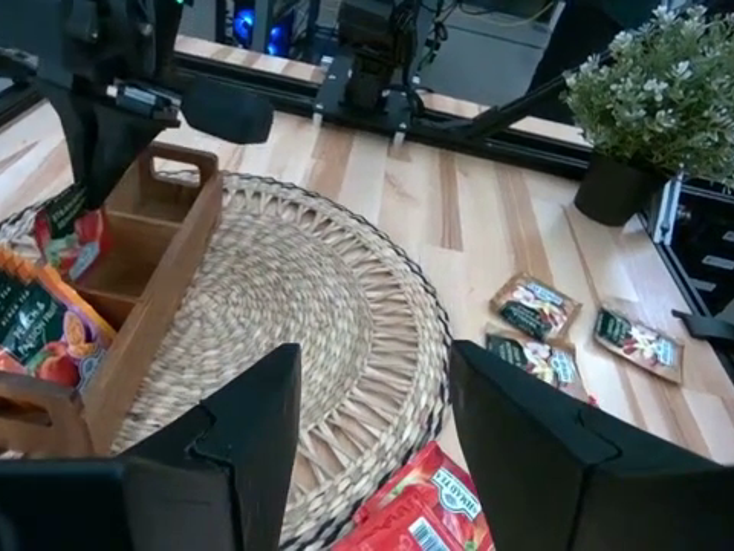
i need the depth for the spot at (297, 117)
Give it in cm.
It's roughly 63.6 centimeters from the lens.
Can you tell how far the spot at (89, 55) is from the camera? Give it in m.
Roughly 0.251 meters from the viewpoint.
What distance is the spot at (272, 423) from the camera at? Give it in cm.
That's 7.6 centimeters.
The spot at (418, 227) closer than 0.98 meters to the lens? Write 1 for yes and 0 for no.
1
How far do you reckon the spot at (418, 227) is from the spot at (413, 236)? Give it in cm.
About 1.8 centimeters.
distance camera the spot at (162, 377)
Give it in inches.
That's 12.4 inches.
